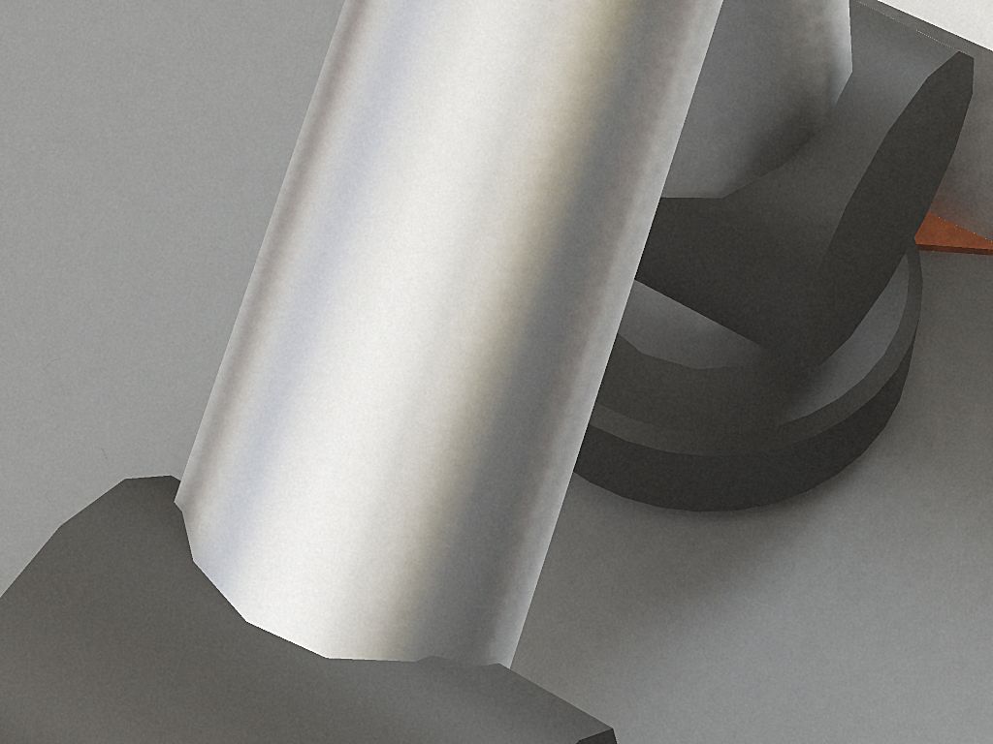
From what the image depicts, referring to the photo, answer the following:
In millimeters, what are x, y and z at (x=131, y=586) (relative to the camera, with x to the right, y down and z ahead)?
(-60, 35, 548)

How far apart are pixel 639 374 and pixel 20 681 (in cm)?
31.7

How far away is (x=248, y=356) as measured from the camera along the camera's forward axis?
0.566 meters

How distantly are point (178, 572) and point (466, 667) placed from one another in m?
0.050

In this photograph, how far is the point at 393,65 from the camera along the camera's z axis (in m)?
0.567

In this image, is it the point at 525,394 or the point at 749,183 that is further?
the point at 749,183

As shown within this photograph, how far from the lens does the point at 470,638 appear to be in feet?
1.826

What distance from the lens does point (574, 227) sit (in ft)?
1.852

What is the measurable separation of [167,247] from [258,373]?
34.3cm

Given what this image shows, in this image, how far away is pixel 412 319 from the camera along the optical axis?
1.817 feet

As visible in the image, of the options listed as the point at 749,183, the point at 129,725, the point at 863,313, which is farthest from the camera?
the point at 863,313

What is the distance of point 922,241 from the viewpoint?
2.949 feet

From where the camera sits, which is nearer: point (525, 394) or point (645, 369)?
point (525, 394)

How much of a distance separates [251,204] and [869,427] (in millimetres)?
181

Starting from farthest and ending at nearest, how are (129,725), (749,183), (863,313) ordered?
1. (863,313)
2. (749,183)
3. (129,725)

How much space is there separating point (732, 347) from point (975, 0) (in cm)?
16.8

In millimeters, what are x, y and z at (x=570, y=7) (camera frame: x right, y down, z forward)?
(13, -62, 565)

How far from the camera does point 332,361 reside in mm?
554

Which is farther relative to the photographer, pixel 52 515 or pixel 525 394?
pixel 52 515

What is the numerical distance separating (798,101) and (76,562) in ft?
0.807

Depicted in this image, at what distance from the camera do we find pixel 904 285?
848mm

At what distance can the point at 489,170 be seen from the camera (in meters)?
0.558

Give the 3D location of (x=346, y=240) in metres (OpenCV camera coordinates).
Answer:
(-0.025, -0.022, 0.560)
